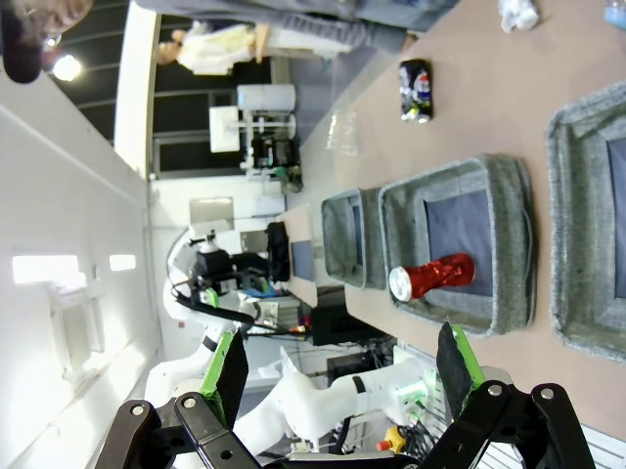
distance from camera to the point at x=200, y=97: 18.8ft.
distance from camera to the point at x=520, y=362: 1.4ft.
distance from camera to the point at x=471, y=271: 1.7ft.
distance from camera to the point at x=68, y=62: 11.5ft.
distance from camera to the point at x=121, y=209: 13.9ft.
distance from camera to the point at x=220, y=114: 15.9ft.
the point at x=112, y=275 depth estimate: 11.9ft.
Euclidean distance the point at x=520, y=362 to the point at x=220, y=114: 16.7ft.
